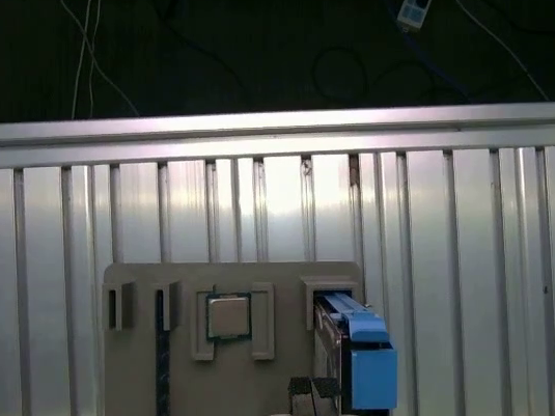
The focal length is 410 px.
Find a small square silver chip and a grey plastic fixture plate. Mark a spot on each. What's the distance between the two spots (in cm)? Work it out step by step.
Small square silver chip: at (226, 317), depth ~ 32.2 cm
Grey plastic fixture plate: at (236, 399), depth ~ 33.1 cm
Offset across the image ~ 6.8 cm
Depth offset = 33.1 - 32.2 = 0.9 cm
Straight-line distance = sqrt(offset across the image**2 + depth offset**2) = sqrt(6.8**2 + 0.9**2) = 6.9 cm
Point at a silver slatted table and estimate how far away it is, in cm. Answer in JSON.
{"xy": [494, 295], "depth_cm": 34.8}
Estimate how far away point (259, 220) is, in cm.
34.9
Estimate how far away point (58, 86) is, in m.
1.173
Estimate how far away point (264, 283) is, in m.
0.327
